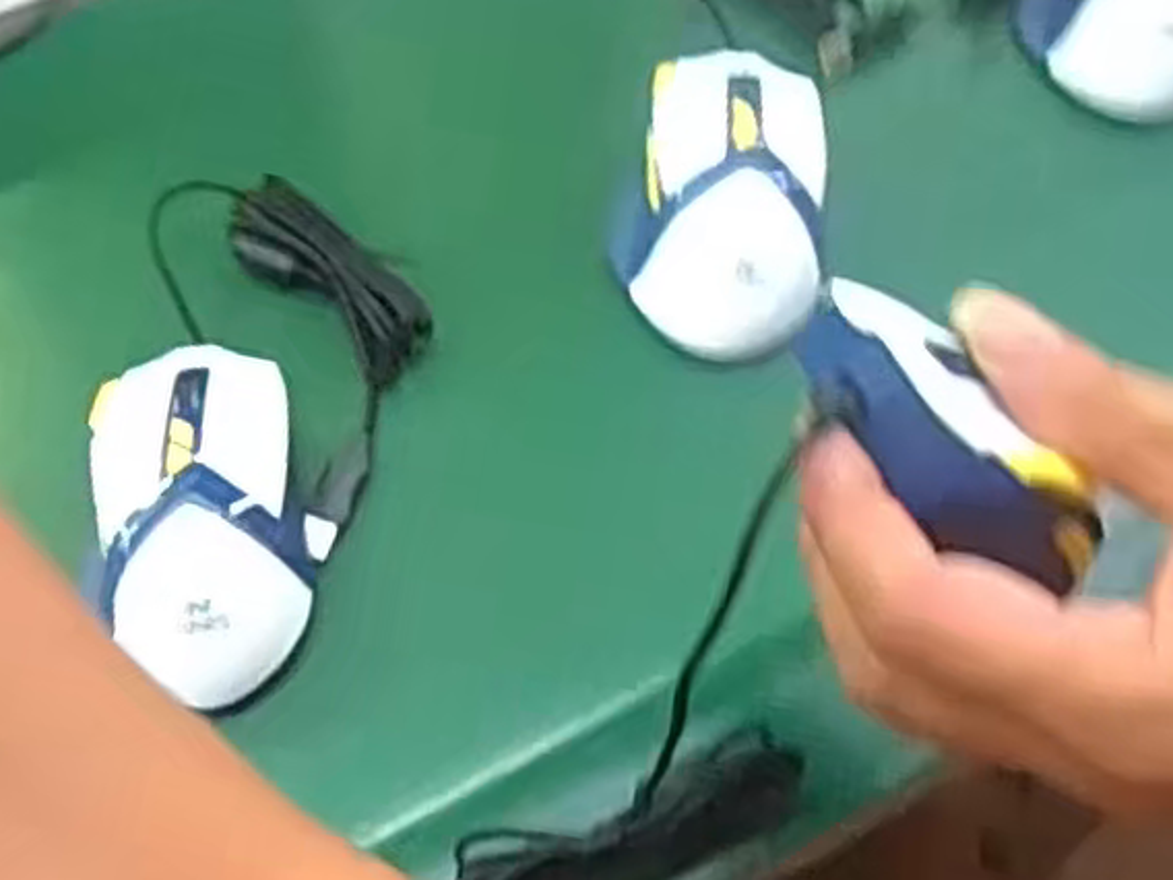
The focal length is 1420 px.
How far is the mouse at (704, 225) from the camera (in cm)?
51.2
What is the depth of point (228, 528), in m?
0.428
